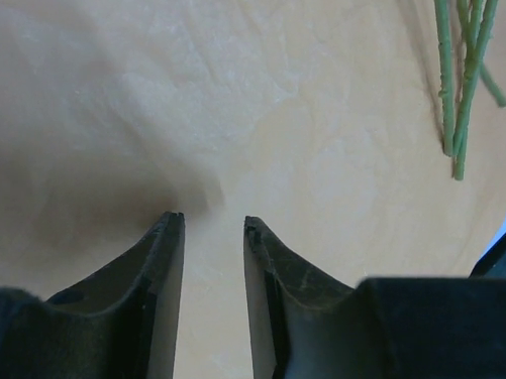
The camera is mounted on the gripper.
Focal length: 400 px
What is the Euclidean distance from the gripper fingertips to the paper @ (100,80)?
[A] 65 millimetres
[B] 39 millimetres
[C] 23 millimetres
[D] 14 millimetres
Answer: [A]
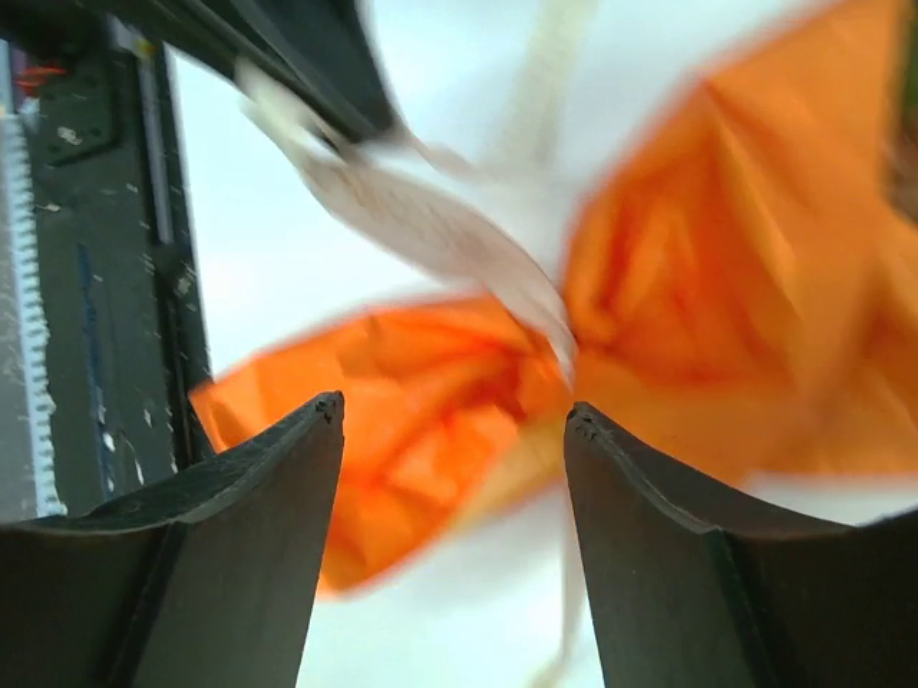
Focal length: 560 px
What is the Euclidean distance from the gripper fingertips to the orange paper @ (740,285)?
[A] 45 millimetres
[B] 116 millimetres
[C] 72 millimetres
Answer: [B]
